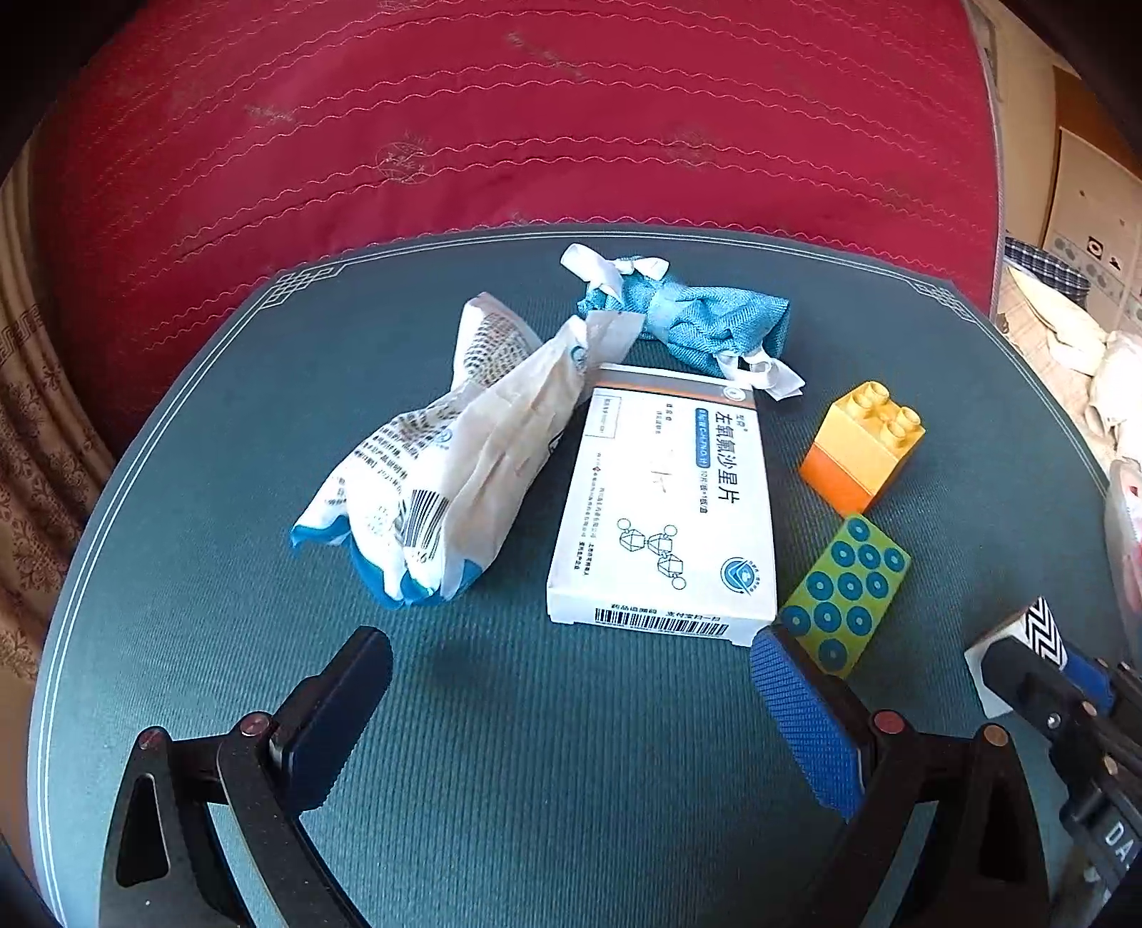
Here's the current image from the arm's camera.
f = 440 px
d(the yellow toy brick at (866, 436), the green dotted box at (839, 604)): 5.8 cm
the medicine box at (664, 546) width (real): 6.2 cm
